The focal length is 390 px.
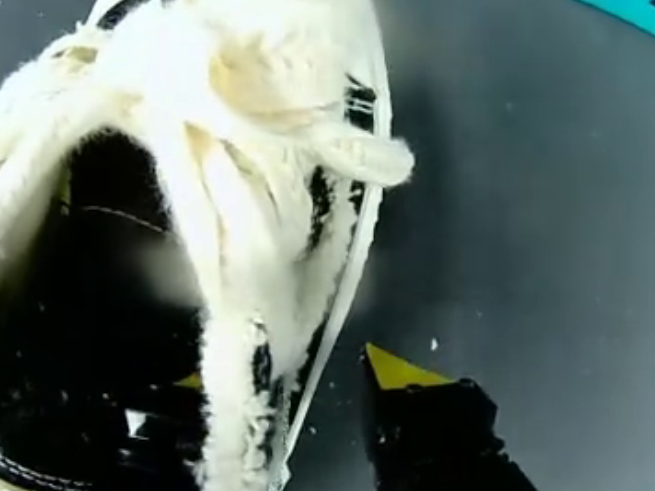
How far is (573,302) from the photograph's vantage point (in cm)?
14.6

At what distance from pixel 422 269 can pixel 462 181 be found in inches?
1.40

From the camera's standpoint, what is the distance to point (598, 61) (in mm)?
137

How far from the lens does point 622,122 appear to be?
0.14 metres

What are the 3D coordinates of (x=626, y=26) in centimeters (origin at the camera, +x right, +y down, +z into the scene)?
(16.4, -11.2, 13.7)

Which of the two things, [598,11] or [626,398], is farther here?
[626,398]

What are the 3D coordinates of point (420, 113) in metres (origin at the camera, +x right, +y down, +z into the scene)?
(0.034, -0.047, 0.131)

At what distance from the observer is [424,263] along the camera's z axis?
13.7cm

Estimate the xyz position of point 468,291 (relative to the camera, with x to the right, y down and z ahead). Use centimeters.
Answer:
(5.3, 1.8, 14.0)

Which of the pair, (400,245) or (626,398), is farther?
(626,398)

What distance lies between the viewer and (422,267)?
13.7 centimetres

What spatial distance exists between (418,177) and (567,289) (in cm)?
8.6

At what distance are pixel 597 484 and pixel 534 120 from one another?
0.22 meters

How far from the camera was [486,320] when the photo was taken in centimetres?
14.2

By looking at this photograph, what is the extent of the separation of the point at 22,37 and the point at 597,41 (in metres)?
0.27

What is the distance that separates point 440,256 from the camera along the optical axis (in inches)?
5.40

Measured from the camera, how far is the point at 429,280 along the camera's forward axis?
13.8 centimetres

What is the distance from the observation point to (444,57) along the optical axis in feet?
0.43

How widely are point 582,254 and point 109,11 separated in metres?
0.19

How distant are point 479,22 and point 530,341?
0.13 meters
